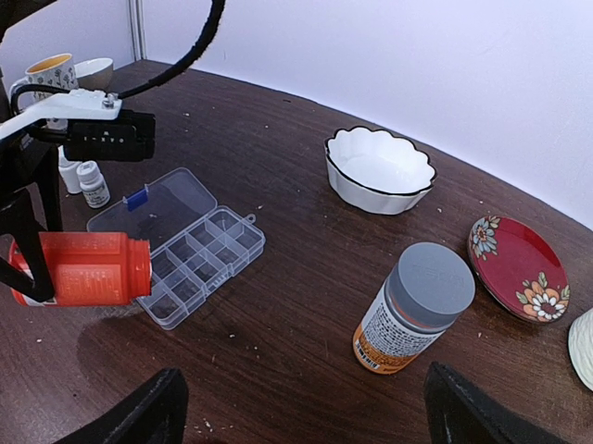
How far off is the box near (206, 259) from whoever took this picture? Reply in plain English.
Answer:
The photo places the box near (206, 259) at a depth of 27.6 cm.
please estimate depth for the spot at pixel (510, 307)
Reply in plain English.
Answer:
The photo places the spot at pixel (510, 307) at a depth of 26.3 cm.
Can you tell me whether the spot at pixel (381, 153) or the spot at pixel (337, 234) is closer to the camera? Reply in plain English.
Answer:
Between the spot at pixel (381, 153) and the spot at pixel (337, 234), the one more in the foreground is the spot at pixel (337, 234).
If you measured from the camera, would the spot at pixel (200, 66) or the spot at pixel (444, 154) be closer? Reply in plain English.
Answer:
Weighing the spot at pixel (200, 66) against the spot at pixel (444, 154) for camera distance, the nearer is the spot at pixel (444, 154).
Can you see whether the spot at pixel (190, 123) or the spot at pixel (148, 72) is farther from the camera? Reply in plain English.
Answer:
Between the spot at pixel (190, 123) and the spot at pixel (148, 72), the object deeper in the scene is the spot at pixel (148, 72).
